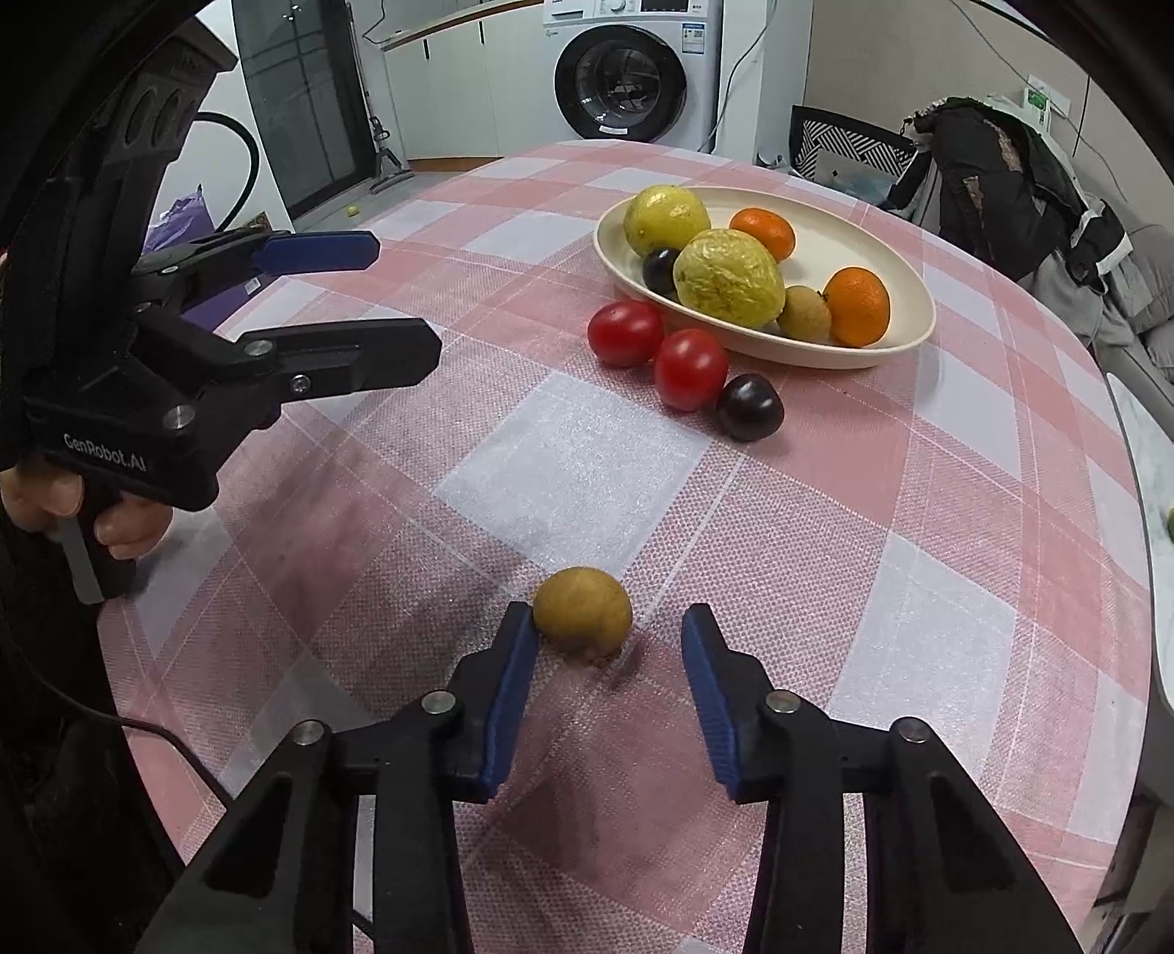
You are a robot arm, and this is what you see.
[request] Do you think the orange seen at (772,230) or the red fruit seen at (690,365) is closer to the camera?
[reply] The red fruit.
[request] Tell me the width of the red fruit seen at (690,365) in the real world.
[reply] Approx. 2.6 cm.
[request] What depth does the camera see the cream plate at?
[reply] Approx. 24.0 cm.
